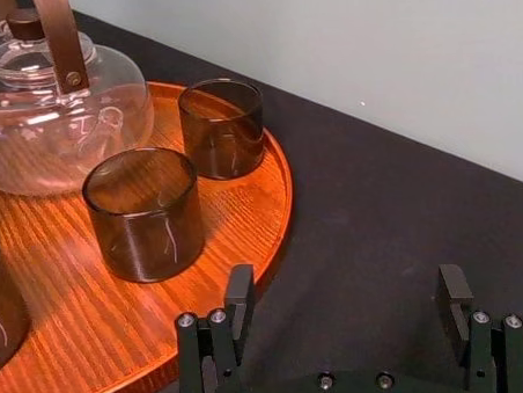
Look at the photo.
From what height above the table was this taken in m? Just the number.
0.247

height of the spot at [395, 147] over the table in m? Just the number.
0.000

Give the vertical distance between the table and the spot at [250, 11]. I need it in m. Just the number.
0.075

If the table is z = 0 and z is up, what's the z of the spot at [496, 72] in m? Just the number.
0.086

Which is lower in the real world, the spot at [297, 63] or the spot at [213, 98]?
spot at [297, 63]

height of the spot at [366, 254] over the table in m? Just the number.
0.000

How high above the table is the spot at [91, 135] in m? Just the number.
0.059

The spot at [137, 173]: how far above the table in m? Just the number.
0.045

